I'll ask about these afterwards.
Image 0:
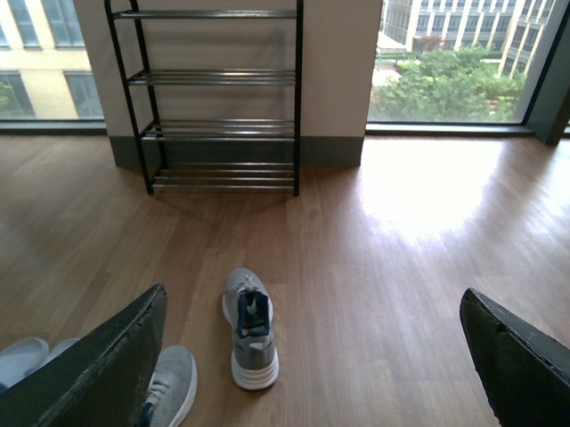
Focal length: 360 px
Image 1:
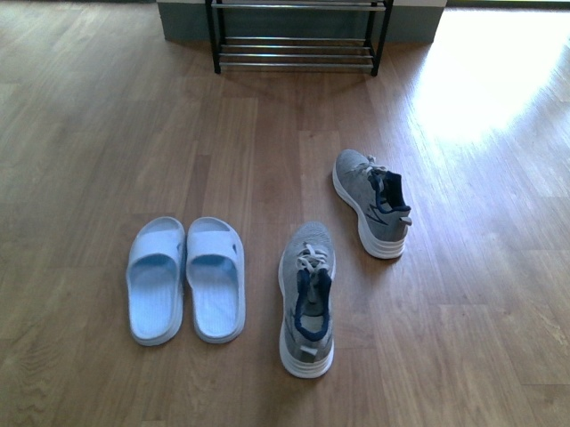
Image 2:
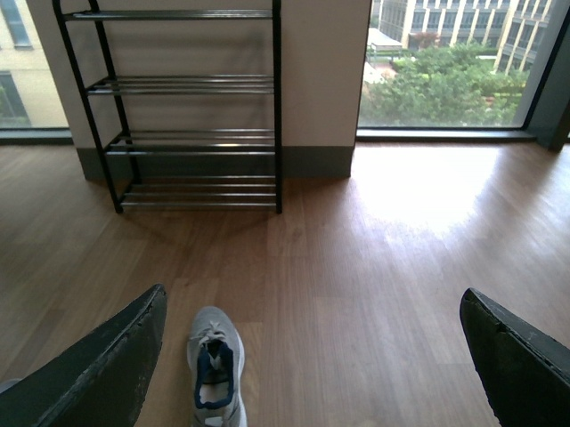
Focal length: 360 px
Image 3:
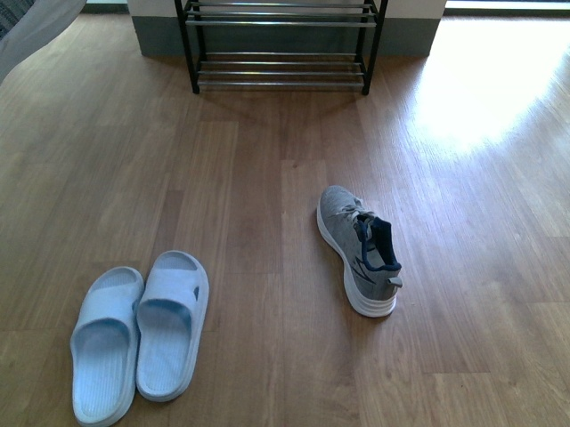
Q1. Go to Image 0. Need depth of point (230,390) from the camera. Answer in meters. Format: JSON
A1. {"estimate_m": 0.607}

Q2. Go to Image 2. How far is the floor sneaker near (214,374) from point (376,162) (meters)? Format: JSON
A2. {"estimate_m": 0.978}

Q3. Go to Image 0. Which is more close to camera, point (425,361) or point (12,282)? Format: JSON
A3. {"estimate": "point (425,361)"}

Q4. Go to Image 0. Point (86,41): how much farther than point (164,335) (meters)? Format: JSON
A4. {"estimate_m": 0.376}

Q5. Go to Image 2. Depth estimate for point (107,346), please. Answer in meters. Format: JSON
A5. {"estimate_m": 0.072}

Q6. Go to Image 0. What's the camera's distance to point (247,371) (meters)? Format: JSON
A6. {"estimate_m": 0.572}

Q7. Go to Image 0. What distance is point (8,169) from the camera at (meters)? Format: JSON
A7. {"estimate_m": 1.288}

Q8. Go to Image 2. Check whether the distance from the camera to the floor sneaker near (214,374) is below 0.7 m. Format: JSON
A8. {"estimate": true}

